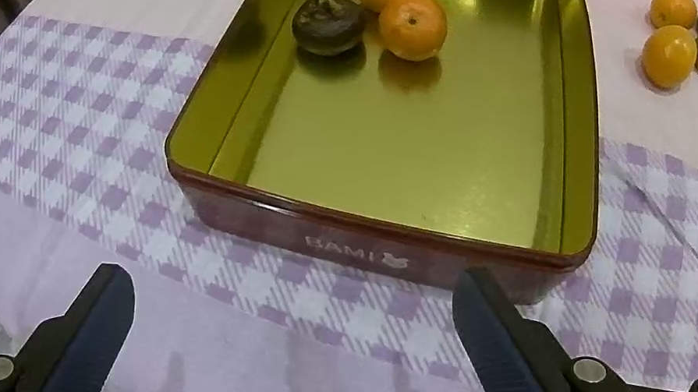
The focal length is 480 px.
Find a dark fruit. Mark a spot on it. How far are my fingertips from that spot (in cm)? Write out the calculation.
Where the fingertips would meet: pixel (290, 265), depth ~ 13.1 cm
Dark fruit: pixel (327, 25), depth ~ 26.4 cm
Forward = object depth - fingertip depth = 26.4 - 13.1 = 13.3 cm
Right of the fingertips ~ 2.0 cm
Down from the fingertips ~ -9.9 cm
Straight-line distance = sqrt(forward**2 + right**2 + down**2) = sqrt(13.3**2 + 2.0**2 + (-9.9)**2) = 16.7 cm
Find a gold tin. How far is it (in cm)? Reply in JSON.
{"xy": [578, 111], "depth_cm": 20.7}
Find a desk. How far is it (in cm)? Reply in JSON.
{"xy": [103, 111], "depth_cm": 27.9}
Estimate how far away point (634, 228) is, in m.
0.192
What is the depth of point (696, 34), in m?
0.261
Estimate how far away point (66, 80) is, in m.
0.301
